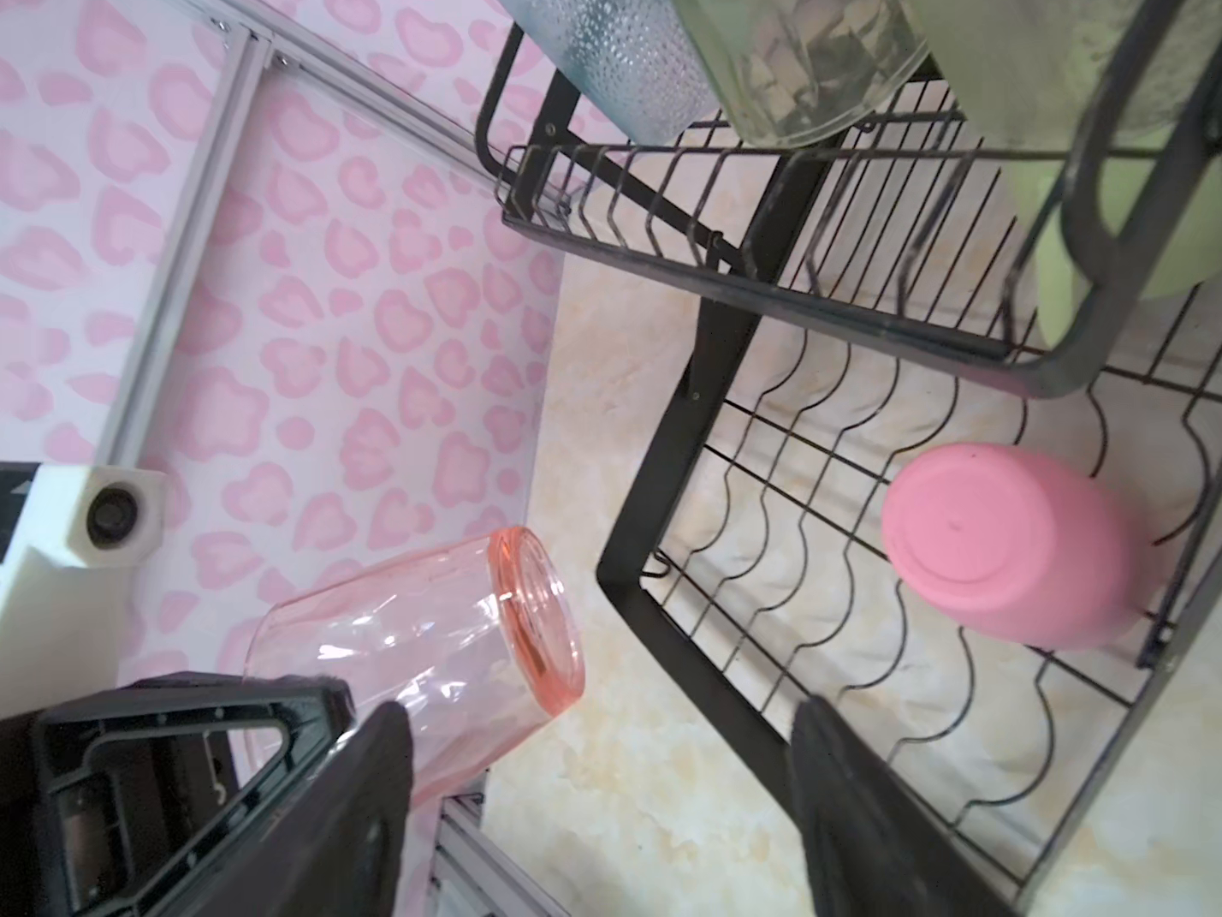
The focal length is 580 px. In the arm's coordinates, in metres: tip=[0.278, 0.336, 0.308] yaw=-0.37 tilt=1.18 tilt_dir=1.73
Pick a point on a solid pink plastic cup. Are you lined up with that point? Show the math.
Solid pink plastic cup: at (447, 629)
Where the gripper would land if lowered vertically: (1092, 715)
Gap right in the image ≈ -0.102 m
Gap up in the image ≈ 0.027 m
Image right, in the arm's axes = (cos(yaw), sin(yaw)) = (cos(-0.37), sin(-0.37)) = (0.932, -0.362)
Image up, in the arm's axes = (-sin(yaw), cos(yaw)) = (0.362, 0.932)
Move = gap right × image right + gap up × image up = -0.102 × (0.932, -0.362) + 0.027 × (0.362, 0.932) = (-0.085, 0.062) m
New position = tip + move = (0.278, 0.336) + (-0.085, 0.062) = (0.193, 0.398) m
Length of the move = √((-0.085)² + 0.062²) = 0.105 m
Lined up (within 0.02 m)? 0.105 ≥ 0.02, so no
